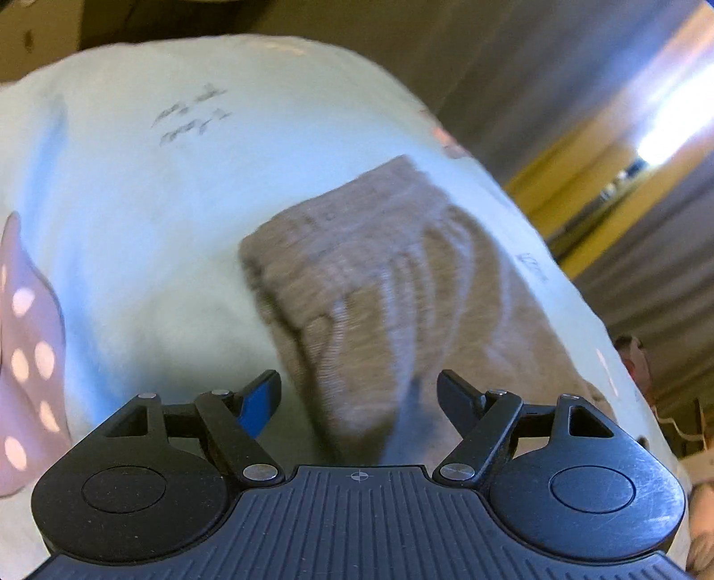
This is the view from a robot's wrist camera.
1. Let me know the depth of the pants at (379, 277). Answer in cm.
about 15.5 cm
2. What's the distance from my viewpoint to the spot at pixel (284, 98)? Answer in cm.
about 27.3 cm
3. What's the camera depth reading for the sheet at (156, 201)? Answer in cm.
about 16.5 cm
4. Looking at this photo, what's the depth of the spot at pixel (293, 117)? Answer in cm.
about 26.3 cm
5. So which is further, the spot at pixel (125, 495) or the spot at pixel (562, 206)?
the spot at pixel (562, 206)
